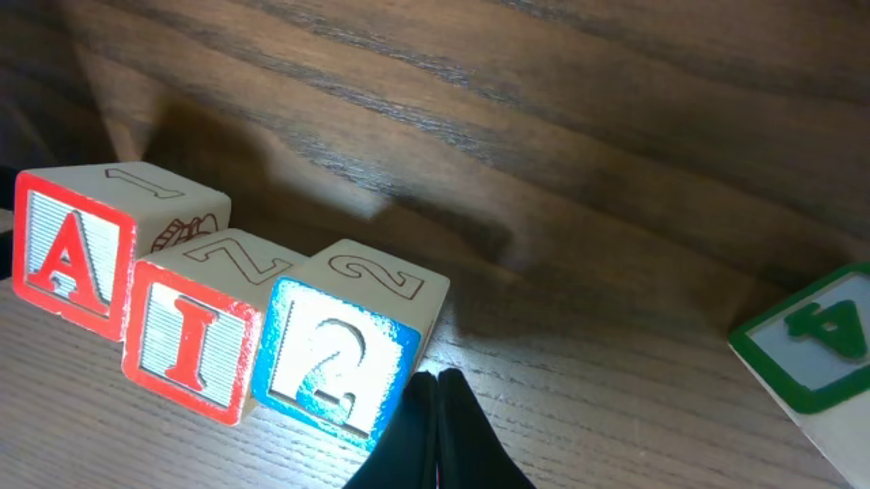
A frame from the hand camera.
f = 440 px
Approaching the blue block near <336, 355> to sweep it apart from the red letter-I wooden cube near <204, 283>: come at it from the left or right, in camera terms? Left.
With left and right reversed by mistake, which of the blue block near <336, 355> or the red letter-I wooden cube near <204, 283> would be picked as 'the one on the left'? The blue block.
